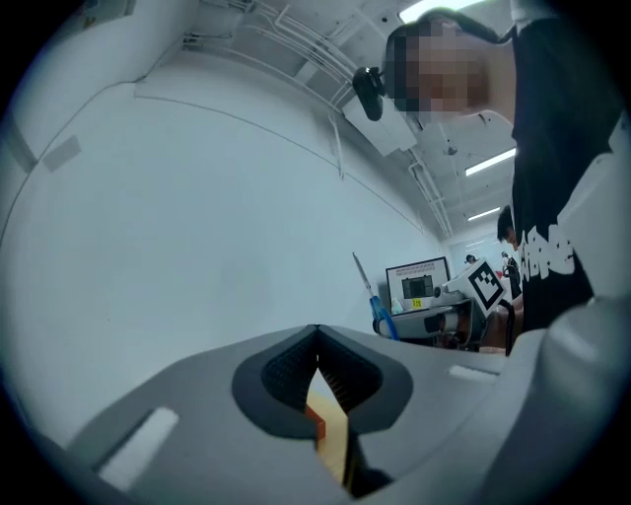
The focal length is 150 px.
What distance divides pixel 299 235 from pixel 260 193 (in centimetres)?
28.7

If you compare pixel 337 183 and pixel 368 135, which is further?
pixel 368 135

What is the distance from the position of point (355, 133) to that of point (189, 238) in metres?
2.390

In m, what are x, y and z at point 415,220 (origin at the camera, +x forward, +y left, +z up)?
(2.572, -1.961, 0.615)

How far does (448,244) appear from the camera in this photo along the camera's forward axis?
4.695 metres

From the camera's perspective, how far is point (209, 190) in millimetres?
536

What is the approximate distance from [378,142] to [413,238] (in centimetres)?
151.9

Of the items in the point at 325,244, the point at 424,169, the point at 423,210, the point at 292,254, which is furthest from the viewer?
the point at 423,210

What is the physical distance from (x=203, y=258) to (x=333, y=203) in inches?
33.61

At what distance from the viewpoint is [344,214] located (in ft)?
3.517

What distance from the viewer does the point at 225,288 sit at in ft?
1.642

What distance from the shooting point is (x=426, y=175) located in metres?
1.983

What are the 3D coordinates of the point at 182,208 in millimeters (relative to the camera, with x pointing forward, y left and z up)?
(455, 514, 168)

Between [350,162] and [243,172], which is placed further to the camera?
[350,162]

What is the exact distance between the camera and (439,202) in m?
2.713

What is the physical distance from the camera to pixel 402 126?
1300 mm

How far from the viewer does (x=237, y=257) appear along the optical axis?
0.555m

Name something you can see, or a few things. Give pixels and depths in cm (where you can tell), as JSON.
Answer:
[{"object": "monitor", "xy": [416, 285], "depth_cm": 85.7}, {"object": "scissors", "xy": [374, 301]}]
